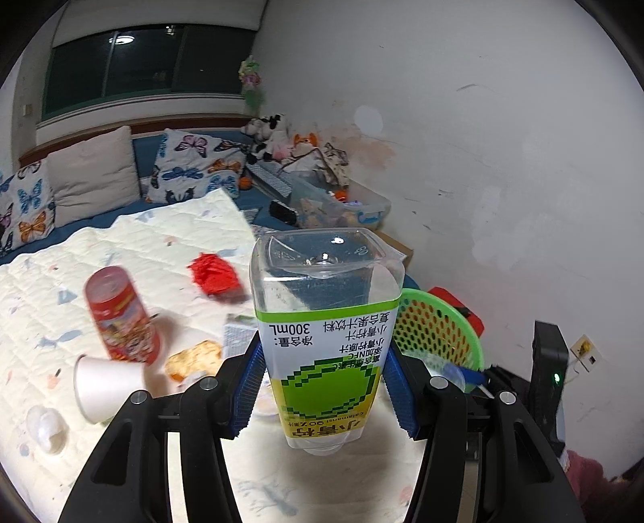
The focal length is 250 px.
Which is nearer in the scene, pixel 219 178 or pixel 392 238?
pixel 392 238

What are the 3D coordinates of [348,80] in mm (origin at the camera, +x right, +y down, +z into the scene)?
(148, -1056, 1043)

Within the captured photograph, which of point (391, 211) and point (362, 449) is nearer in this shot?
point (362, 449)

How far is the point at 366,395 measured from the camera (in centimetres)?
11.0

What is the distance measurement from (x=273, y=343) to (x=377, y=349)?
0.041 m

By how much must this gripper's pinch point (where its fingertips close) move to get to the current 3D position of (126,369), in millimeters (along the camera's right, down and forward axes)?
(-189, 58, 41)

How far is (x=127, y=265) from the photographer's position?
341 millimetres

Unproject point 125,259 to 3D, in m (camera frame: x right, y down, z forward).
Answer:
(-0.358, -0.026, 0.349)

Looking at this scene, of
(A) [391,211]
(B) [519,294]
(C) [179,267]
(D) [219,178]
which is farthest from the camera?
(D) [219,178]

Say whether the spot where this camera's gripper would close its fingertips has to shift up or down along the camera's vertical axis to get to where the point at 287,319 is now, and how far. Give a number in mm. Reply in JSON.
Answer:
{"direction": "up", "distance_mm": 20}

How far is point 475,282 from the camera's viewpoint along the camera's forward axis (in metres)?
0.869

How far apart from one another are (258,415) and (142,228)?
1.439 feet

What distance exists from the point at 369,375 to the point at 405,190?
1.072 metres

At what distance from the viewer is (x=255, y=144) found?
149.8cm

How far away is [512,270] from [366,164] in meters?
0.839

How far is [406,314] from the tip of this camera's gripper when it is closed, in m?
0.485

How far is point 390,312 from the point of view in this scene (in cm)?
8.7

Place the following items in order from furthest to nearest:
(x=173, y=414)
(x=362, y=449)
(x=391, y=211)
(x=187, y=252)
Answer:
(x=391, y=211), (x=187, y=252), (x=362, y=449), (x=173, y=414)

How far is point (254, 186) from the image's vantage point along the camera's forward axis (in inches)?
61.41

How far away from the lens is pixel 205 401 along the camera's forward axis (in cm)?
6.4

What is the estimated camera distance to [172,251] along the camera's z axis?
39.9 centimetres

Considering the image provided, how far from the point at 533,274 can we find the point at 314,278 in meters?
0.991

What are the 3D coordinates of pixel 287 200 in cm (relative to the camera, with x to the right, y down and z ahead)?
(-17.3, -38.0, 124.8)

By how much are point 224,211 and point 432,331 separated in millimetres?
566

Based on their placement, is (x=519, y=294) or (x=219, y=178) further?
(x=219, y=178)

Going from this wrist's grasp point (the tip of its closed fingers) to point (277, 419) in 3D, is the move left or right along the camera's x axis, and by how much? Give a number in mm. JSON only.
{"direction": "left", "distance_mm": 47}

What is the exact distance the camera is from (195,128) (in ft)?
4.690
